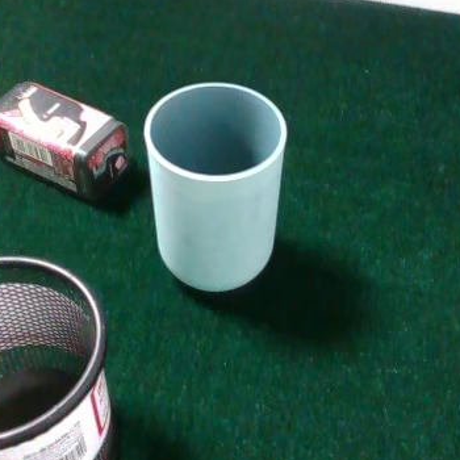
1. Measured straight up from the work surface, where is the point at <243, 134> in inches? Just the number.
3.0
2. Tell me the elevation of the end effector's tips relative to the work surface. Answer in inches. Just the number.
10.4
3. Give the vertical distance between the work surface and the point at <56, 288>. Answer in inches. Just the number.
3.3
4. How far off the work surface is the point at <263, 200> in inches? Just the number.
3.0
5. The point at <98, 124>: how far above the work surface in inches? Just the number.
1.7
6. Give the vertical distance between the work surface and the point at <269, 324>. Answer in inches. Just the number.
0.0
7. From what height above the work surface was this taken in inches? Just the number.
14.7
